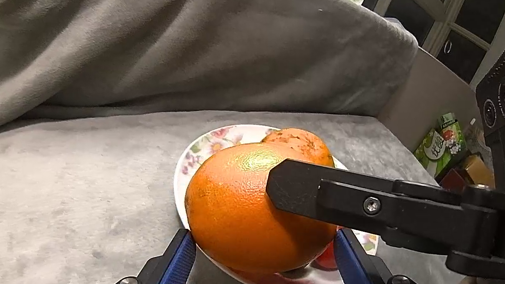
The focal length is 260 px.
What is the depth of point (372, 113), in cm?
47.6
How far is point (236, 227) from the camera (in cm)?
9.9
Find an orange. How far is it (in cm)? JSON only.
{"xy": [236, 224], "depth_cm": 9.8}
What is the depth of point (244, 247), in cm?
10.0
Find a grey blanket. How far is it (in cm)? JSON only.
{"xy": [118, 22], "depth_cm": 18.4}
